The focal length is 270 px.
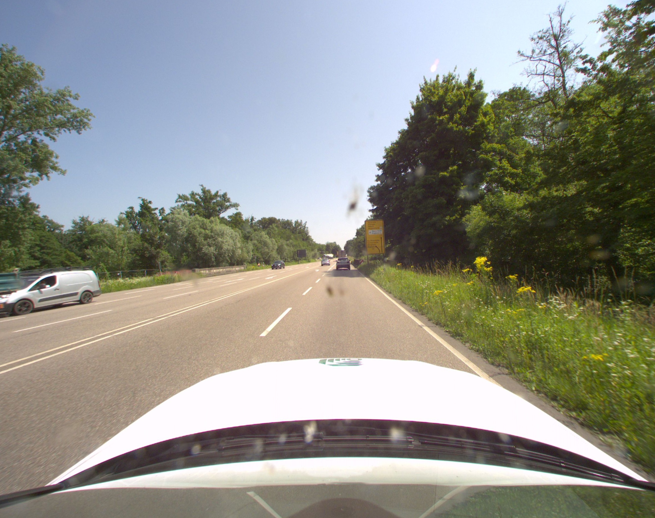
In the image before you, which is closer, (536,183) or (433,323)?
(433,323)

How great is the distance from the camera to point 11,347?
19.2 feet

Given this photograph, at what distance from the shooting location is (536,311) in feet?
13.8

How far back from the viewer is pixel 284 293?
12.0 metres

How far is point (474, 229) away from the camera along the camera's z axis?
56.6 feet

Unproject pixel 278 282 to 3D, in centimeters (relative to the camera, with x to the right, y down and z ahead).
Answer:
(-326, 159, 1817)

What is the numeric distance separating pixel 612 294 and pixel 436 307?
8825 millimetres

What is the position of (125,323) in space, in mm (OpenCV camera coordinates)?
(-5504, 1737, 7518)

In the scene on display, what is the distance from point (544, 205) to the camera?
38.4ft

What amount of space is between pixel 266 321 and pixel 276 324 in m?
0.53

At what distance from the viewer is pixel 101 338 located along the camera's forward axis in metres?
5.88

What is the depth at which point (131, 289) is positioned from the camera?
83.6 feet

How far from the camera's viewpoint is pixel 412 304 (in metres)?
8.30

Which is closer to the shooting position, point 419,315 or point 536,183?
point 419,315

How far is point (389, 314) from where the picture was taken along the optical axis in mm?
7265

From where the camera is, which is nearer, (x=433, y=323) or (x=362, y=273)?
(x=433, y=323)

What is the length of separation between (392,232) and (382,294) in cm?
1999

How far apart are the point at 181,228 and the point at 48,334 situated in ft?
178

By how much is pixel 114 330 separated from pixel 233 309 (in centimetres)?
295

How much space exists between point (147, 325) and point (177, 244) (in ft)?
183

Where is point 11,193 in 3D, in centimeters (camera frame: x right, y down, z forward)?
(-4642, -954, 4101)

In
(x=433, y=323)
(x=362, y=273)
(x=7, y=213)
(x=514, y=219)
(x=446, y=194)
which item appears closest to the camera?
(x=433, y=323)

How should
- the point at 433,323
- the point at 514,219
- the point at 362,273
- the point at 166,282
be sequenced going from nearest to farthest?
the point at 433,323 < the point at 514,219 < the point at 362,273 < the point at 166,282
